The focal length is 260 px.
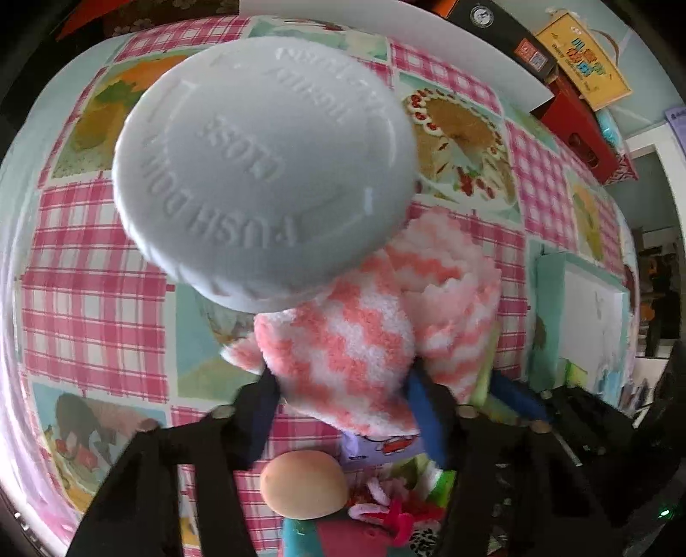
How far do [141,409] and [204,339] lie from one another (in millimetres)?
59

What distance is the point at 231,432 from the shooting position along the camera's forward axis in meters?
0.071

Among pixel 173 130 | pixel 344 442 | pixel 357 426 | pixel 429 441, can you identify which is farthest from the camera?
pixel 344 442

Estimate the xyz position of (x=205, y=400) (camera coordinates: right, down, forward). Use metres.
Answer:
(-0.070, 0.054, 0.114)

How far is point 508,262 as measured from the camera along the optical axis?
16.9 cm

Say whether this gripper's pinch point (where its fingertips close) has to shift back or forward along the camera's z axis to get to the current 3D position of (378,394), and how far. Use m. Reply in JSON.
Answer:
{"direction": "back", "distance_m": 0.032}

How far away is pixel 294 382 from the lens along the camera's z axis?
0.097m

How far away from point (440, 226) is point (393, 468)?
0.150 meters

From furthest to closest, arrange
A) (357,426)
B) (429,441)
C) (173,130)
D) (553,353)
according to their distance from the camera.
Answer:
(553,353) → (357,426) → (429,441) → (173,130)

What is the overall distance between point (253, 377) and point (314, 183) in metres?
0.114

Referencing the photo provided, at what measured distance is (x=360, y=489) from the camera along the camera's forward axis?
133mm

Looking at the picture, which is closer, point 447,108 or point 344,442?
point 344,442

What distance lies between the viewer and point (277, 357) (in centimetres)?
9.5

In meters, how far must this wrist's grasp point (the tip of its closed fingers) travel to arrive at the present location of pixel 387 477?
0.087

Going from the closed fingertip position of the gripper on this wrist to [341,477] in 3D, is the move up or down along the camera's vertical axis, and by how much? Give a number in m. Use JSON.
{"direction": "down", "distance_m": 0.066}

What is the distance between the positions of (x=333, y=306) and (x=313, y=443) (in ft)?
0.273

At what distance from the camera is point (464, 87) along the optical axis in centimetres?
16.7

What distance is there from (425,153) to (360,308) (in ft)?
0.411

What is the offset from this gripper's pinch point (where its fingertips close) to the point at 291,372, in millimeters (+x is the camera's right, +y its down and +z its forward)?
(-19, -5, -35)

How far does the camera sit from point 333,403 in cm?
9.9

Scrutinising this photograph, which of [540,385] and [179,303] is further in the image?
[540,385]

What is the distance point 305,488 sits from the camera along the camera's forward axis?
0.110 meters

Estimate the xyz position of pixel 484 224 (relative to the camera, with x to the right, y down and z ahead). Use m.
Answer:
(0.102, -0.050, 0.164)

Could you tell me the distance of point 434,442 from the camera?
0.073 meters

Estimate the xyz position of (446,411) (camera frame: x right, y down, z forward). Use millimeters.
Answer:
(36, 40, 79)

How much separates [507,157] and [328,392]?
0.236 meters

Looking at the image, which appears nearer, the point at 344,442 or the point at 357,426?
the point at 357,426
